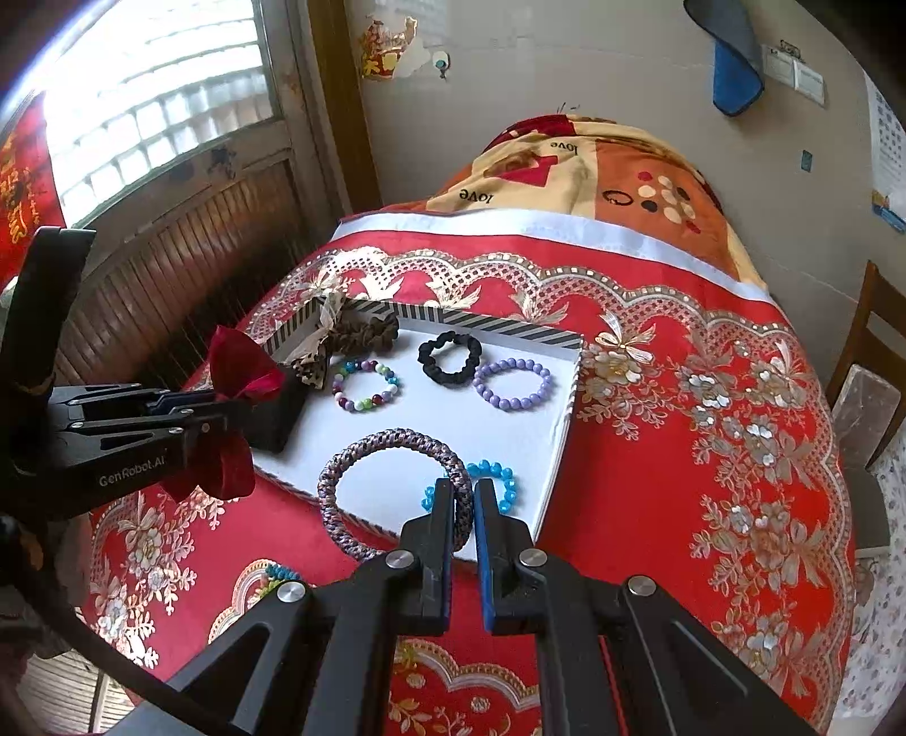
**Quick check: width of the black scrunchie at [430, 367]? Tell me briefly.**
Something like 6 centimeters.

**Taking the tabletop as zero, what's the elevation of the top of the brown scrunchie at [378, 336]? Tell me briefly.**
Its top is 3 centimeters up.

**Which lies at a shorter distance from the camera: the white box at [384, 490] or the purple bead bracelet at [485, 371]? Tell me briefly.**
The white box, I think.

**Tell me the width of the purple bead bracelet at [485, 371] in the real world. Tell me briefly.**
Around 7 centimeters across.

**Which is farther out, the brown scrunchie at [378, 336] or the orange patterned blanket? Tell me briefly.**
The orange patterned blanket is more distant.

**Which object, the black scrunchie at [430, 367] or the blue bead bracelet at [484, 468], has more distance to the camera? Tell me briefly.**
That would be the black scrunchie.

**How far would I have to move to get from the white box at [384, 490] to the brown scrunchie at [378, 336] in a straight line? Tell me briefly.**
Roughly 17 centimeters in a straight line.

